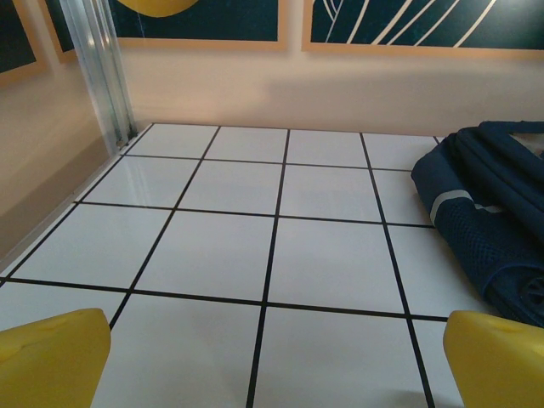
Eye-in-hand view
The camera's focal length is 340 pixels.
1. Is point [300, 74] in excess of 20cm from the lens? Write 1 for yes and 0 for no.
1
